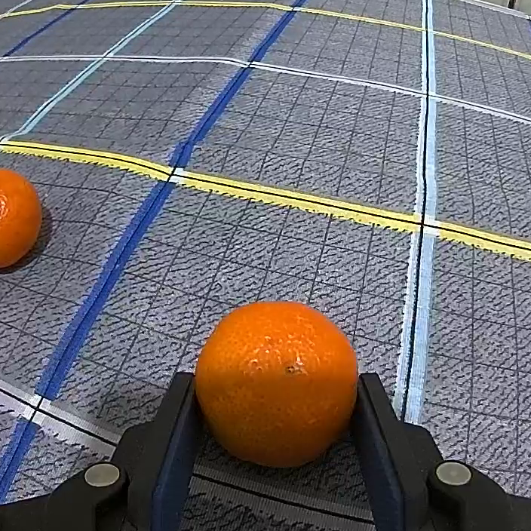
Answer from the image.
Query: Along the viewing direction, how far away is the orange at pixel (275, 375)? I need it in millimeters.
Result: roughly 99mm
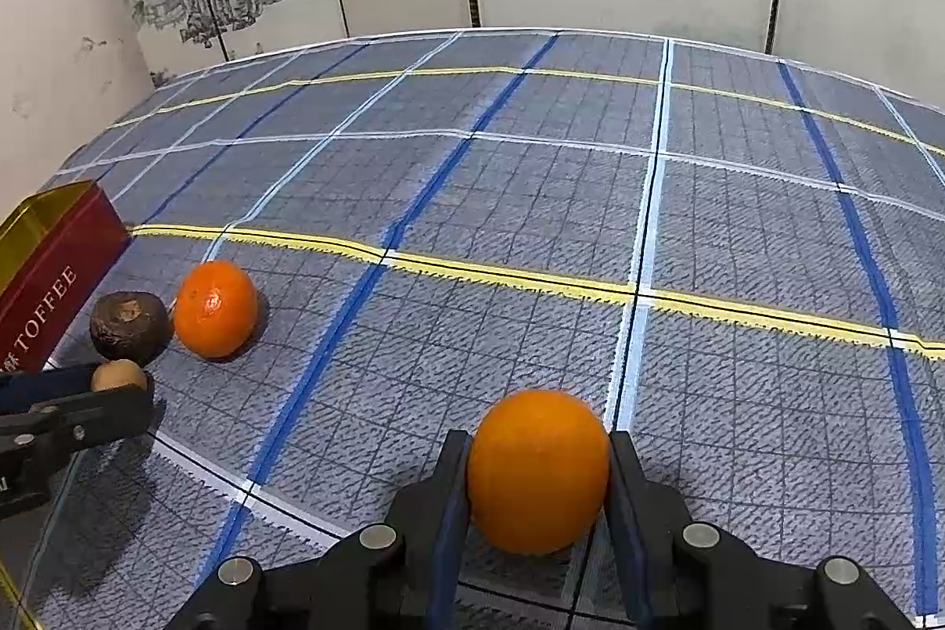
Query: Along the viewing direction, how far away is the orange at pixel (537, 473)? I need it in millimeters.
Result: roughly 95mm
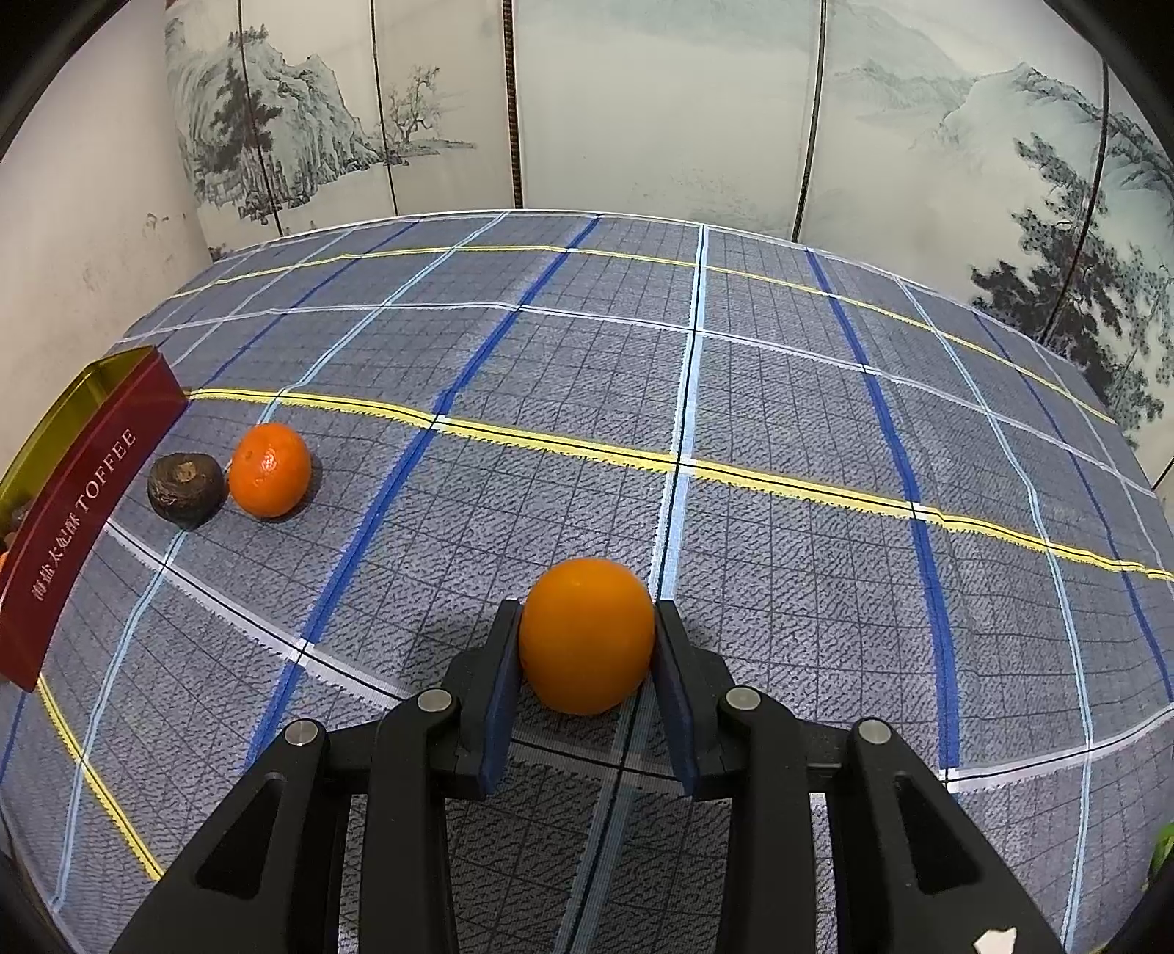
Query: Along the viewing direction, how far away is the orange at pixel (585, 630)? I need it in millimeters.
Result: roughly 96mm
